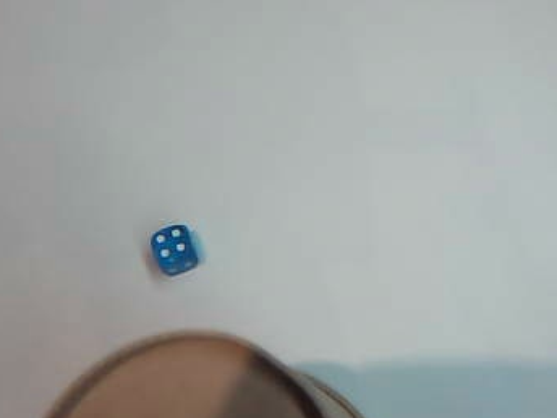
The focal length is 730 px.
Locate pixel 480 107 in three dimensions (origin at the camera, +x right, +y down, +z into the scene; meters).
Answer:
(0.067, -0.034, 0.241)

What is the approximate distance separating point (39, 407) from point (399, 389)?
0.103m

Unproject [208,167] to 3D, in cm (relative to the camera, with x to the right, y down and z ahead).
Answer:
(-2.3, -1.4, 24.4)

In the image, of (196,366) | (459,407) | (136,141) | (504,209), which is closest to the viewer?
(196,366)

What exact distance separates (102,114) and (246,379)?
0.154m

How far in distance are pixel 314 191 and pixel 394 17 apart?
0.240ft

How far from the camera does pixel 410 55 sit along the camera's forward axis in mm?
251

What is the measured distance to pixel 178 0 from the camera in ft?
0.889

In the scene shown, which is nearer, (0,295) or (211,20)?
(0,295)

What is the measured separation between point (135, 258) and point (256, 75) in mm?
75

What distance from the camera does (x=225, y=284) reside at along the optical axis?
228 millimetres

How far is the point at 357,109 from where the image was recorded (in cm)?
24.6

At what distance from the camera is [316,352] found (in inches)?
8.55

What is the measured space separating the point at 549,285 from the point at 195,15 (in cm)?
15.4

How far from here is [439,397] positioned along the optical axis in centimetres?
20.9

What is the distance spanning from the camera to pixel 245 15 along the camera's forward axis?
265 millimetres

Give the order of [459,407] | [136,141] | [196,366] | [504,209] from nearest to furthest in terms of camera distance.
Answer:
[196,366] < [459,407] < [504,209] < [136,141]

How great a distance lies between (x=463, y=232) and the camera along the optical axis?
0.741ft

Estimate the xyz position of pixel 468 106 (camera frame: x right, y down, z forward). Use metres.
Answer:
(0.064, -0.034, 0.242)

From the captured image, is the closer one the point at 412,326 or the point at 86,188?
the point at 412,326

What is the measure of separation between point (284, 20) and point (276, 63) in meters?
0.019

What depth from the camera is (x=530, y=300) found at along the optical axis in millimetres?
216

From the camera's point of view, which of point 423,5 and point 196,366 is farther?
point 423,5
